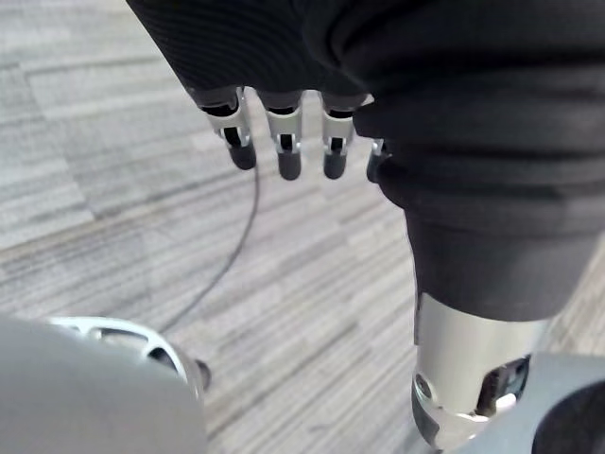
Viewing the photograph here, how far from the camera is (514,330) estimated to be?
6.7cm

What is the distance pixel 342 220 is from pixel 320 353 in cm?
33.1

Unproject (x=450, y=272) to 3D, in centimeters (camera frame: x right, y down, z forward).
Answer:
(3.2, 0.8, 6.6)

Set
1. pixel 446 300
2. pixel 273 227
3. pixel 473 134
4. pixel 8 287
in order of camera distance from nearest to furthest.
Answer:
1. pixel 473 134
2. pixel 446 300
3. pixel 8 287
4. pixel 273 227

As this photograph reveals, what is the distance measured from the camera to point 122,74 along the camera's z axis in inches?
23.06

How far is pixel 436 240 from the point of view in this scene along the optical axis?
0.065m

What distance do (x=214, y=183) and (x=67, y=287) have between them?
1.033 feet

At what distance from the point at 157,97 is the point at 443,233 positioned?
0.715m

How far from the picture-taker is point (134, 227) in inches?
21.03

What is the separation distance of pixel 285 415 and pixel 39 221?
569mm

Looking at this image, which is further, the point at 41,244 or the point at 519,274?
the point at 41,244

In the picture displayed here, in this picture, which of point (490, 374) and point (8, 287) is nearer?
point (490, 374)

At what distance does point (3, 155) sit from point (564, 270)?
71.5 centimetres

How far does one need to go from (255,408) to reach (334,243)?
0.397 meters

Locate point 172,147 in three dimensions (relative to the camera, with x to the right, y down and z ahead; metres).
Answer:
(-0.289, -0.188, 0.598)

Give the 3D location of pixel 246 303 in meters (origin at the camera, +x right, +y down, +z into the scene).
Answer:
(-0.134, 0.139, 0.598)

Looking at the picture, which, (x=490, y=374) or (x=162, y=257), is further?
(x=162, y=257)

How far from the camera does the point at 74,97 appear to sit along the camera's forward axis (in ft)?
1.758

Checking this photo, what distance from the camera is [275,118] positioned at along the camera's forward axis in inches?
6.13

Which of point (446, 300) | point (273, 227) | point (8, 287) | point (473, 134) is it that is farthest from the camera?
point (273, 227)

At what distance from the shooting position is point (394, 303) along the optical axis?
0.767 metres

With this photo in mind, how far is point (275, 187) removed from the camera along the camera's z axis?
2.255 feet

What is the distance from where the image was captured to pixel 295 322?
2.088 feet
